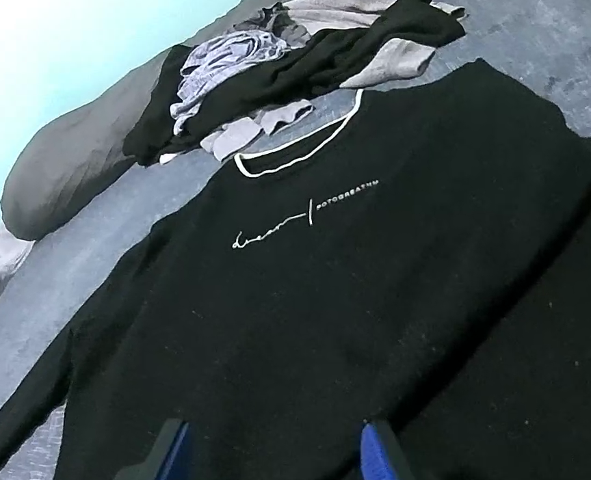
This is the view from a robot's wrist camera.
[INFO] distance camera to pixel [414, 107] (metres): 0.357
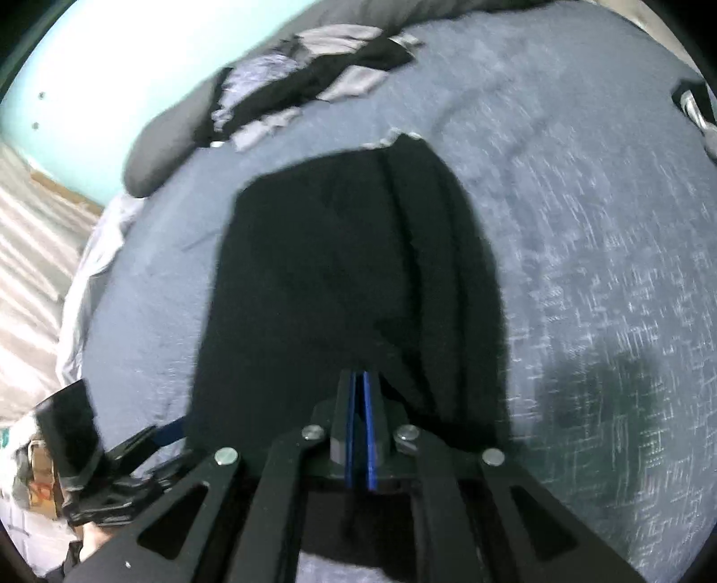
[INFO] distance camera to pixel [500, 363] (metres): 0.127
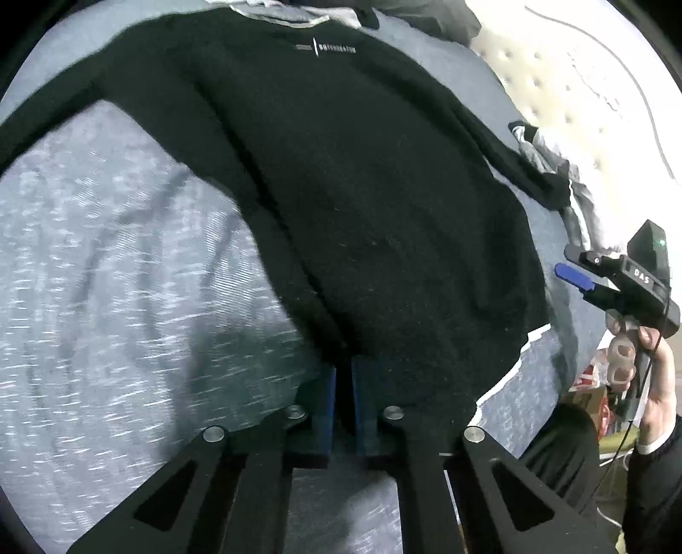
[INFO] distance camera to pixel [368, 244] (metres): 0.160
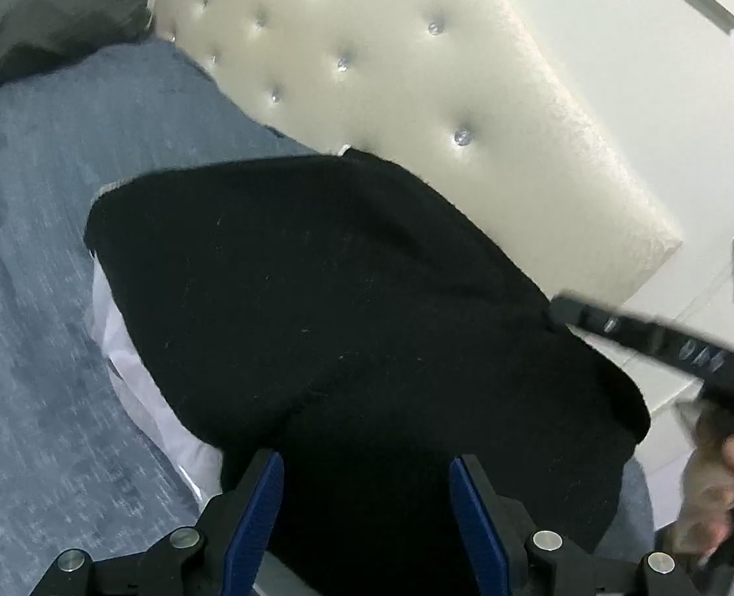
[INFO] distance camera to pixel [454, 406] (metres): 0.142
